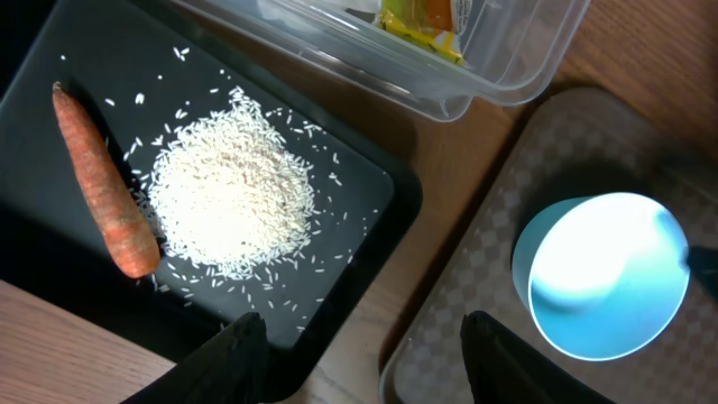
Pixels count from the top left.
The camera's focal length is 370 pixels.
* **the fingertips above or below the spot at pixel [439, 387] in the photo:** above
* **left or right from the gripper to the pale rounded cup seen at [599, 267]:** right
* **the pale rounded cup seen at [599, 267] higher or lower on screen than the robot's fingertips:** higher
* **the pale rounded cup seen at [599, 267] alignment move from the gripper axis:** right 19 cm; down 10 cm
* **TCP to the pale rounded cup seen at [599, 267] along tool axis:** 17 cm
